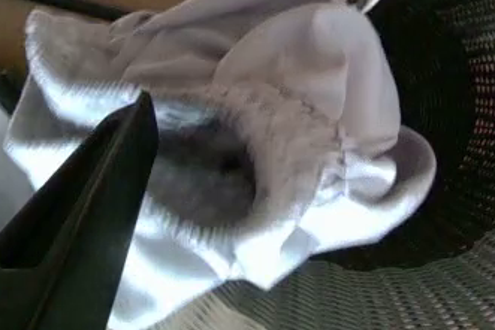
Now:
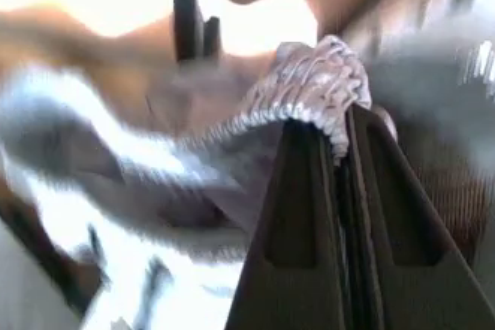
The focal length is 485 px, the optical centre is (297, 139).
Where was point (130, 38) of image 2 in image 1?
out of view
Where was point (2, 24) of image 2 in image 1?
out of view
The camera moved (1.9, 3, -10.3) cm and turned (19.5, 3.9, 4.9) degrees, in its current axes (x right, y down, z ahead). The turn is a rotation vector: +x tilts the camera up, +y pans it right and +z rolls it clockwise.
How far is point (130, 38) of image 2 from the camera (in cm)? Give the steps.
In image 1: out of view, so can't triangulate
Depth ≈ 72.5 cm
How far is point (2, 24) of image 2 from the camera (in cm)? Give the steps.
In image 1: out of view, so can't triangulate
Depth ≈ 68.6 cm
